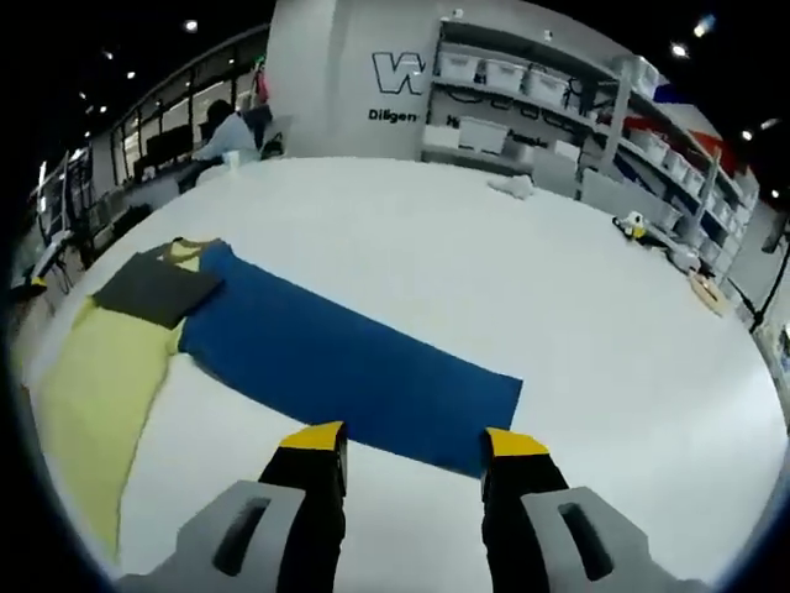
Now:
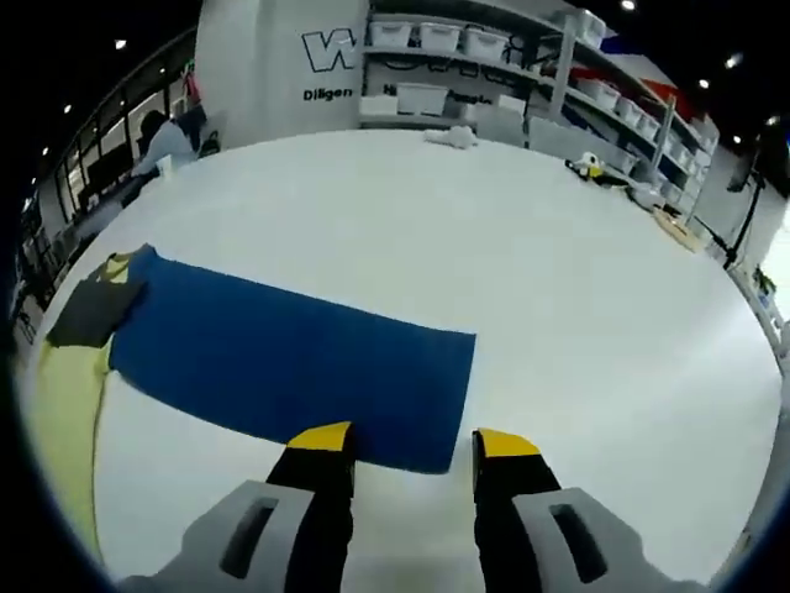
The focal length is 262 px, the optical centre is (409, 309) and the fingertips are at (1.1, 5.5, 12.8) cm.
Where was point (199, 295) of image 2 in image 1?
[275, 302]
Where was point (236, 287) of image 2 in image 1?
[309, 300]
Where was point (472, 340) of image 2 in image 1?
[519, 385]
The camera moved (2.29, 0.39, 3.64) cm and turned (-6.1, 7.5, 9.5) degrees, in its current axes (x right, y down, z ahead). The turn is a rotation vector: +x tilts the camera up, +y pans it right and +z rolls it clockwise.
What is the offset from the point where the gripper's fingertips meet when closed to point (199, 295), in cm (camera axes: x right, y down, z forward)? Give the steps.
Same point in image 1: (275, 302)
Lens distortion: too large to triangulate
Depth by eye ~ 17.4 cm
Right of the camera ~ -18.5 cm
Down from the camera ~ -1.2 cm
Offset = (right, down, depth) - fingertips = (-18.5, -1.2, 17.4) - (1.1, 5.5, 12.8) = (-19.6, -6.7, 4.6) cm
Would the fingertips close on that exact spot? no
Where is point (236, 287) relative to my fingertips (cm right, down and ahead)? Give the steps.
Same point in image 1: (309, 300)
Lens distortion: too large to triangulate
Depth by eye ~ 18.4 cm
Right of the camera ~ -14.6 cm
Down from the camera ~ -1.8 cm
Offset = (right, down, depth) - fingertips = (-14.6, -1.8, 18.4) - (1.1, 5.5, 12.8) = (-15.7, -7.3, 5.6) cm
Would the fingertips close on that exact spot? no
